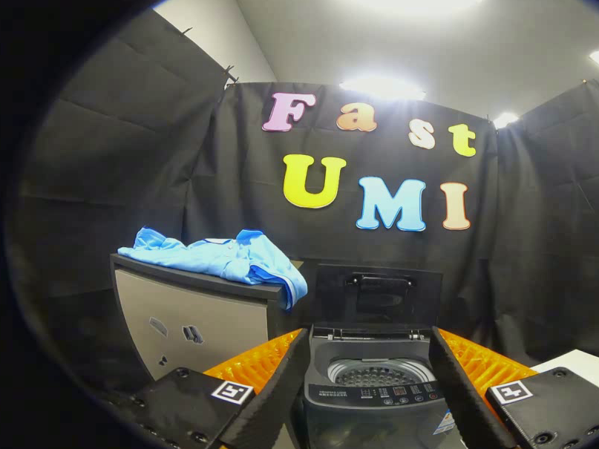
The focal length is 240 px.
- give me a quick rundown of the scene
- A small top-loading washing machine sits between two orange gripper fingers, with a cabinet-like unit to its left that has light blue fabric on top. Black cloth hangs behind them, with colourful letters spelling "Fast UMI".
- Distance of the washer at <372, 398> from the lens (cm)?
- 32.7 centimetres
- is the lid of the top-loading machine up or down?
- up, it's open
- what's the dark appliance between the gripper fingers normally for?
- washing clothes
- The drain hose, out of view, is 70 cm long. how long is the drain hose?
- The drain hose is 70 cm long.
